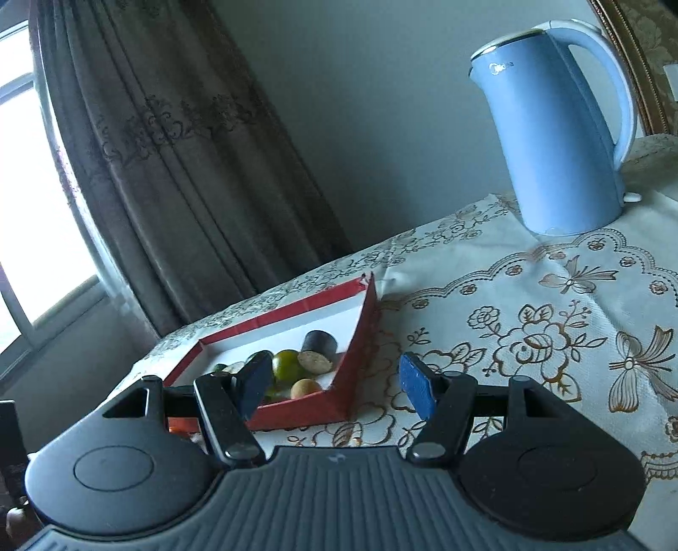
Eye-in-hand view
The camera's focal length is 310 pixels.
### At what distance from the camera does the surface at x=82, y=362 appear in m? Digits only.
0.778

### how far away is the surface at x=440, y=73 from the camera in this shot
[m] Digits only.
0.818

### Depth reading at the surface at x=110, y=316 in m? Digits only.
0.868

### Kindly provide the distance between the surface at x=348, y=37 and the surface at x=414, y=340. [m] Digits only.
1.109

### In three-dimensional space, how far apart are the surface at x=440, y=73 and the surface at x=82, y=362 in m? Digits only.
1.500

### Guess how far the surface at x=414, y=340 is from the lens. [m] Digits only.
0.279

